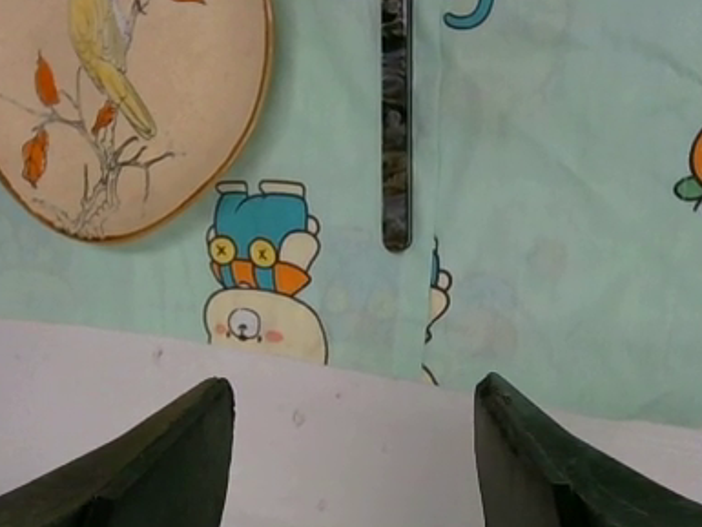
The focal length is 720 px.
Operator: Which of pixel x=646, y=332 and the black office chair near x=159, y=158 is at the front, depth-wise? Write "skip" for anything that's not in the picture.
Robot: skip
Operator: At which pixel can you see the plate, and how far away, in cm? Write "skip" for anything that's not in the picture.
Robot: x=110, y=44, 36.8cm
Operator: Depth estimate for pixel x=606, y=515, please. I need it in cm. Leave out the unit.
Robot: 7.4
